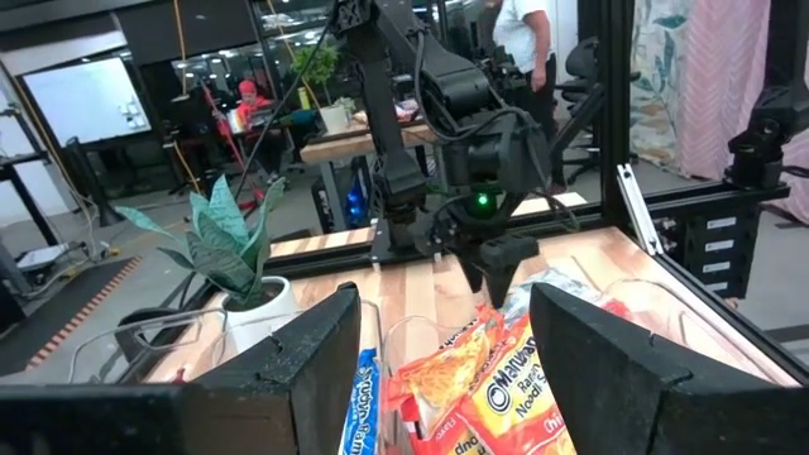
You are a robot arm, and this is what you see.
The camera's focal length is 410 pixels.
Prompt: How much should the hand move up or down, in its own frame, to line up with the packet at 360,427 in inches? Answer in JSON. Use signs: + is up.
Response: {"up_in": -6.9}

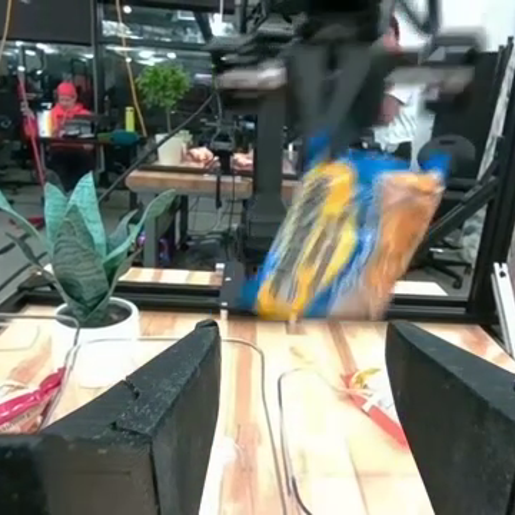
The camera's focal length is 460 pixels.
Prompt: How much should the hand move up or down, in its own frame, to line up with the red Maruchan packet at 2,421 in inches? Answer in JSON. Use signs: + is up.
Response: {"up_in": -8.6}

